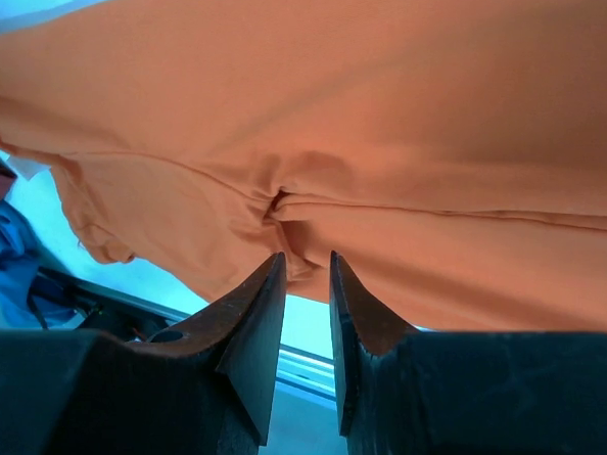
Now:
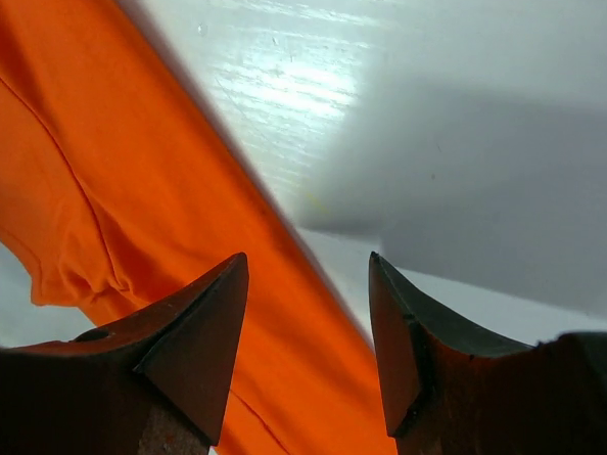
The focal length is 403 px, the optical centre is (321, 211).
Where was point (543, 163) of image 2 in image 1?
out of view
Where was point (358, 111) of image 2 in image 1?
out of view
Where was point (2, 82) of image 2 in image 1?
out of view
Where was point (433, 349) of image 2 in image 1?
on the gripper
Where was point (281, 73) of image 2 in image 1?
out of view
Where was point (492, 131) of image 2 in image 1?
out of view
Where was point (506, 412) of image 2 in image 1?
on the gripper
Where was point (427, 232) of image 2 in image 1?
out of view
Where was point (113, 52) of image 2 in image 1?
out of view
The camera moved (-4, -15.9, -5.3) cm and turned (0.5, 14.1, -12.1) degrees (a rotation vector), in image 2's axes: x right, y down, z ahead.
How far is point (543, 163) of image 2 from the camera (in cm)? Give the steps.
Match in image 1: out of view, so can't triangulate
Depth by eye ≈ 10.7 cm
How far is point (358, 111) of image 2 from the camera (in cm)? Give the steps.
Match in image 1: out of view, so can't triangulate
Depth by eye ≈ 12.0 cm
